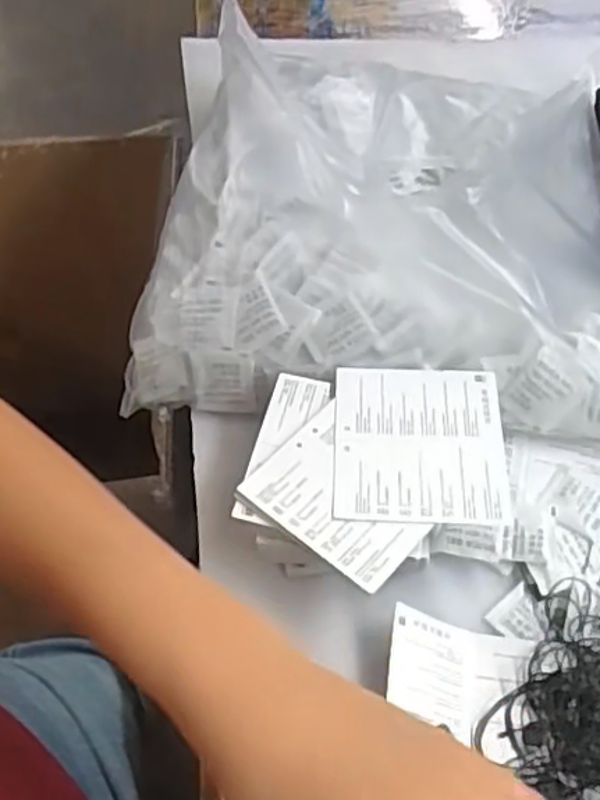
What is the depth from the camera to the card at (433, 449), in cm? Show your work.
Edge pixels: (333, 450), (505, 450)
Real size across the view ≈ 9.3 cm
Size in the image = 505 - 333 = 172 px
Focal length ≈ 790 px
Distance = focal length × real size / size in the image = 790 × 9.3 / 172 = 42.7 cm
